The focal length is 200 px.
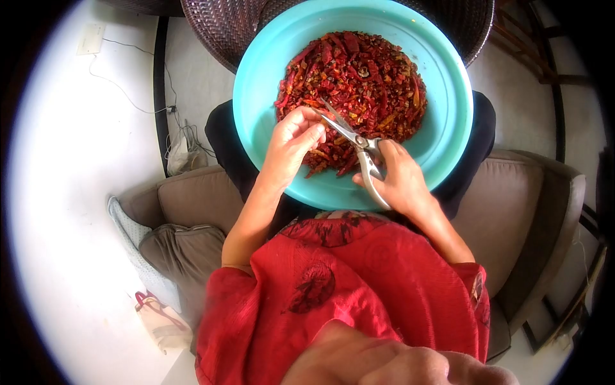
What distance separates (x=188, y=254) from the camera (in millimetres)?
559

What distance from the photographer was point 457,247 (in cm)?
28.1

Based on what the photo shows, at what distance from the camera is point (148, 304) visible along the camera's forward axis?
0.627m

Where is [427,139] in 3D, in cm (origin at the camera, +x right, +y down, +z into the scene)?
(21.6, -10.6, 31.3)

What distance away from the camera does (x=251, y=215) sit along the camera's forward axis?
0.306 m

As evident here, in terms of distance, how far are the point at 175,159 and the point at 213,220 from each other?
47.6cm

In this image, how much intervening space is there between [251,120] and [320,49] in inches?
6.43

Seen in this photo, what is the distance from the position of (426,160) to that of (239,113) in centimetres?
32.7

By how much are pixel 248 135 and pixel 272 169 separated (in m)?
0.074

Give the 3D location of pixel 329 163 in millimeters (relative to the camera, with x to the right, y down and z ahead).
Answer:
(33, -63, 377)

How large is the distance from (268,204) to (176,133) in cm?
97.7

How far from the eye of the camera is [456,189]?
32.0 cm

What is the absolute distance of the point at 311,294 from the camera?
21.9 centimetres

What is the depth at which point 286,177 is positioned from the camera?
0.270 meters

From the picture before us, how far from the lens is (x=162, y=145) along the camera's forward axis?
878 mm

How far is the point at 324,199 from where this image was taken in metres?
0.362

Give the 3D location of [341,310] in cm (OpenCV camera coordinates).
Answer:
(3.2, 12.4, 18.8)

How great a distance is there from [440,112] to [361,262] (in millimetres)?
280
